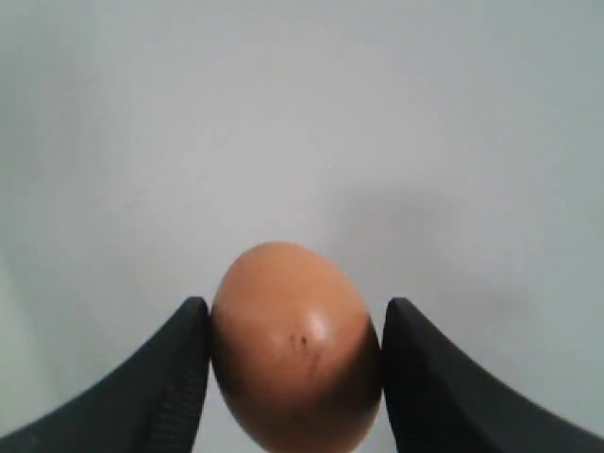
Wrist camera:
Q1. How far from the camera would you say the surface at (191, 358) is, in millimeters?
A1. 96 millimeters

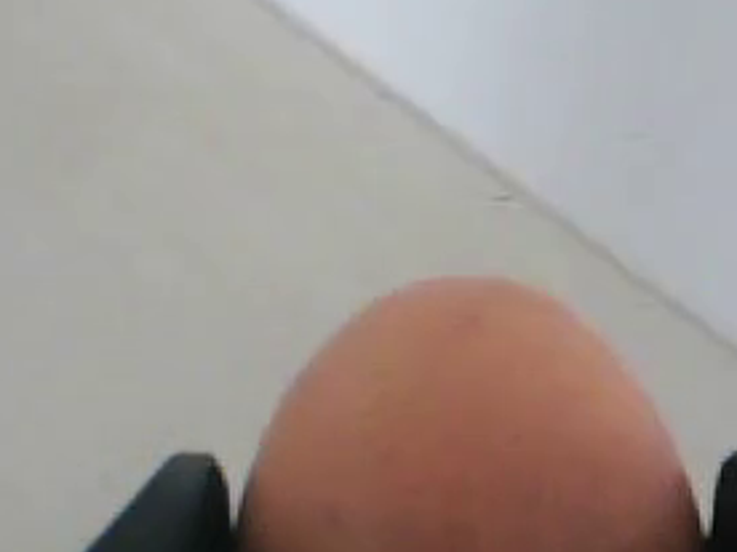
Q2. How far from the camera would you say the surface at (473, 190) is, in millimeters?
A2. 415 millimeters

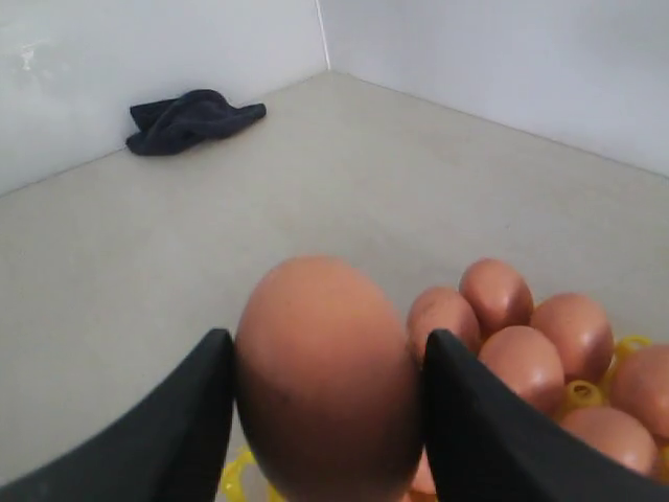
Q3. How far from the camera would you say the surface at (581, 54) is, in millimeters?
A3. 505 millimeters

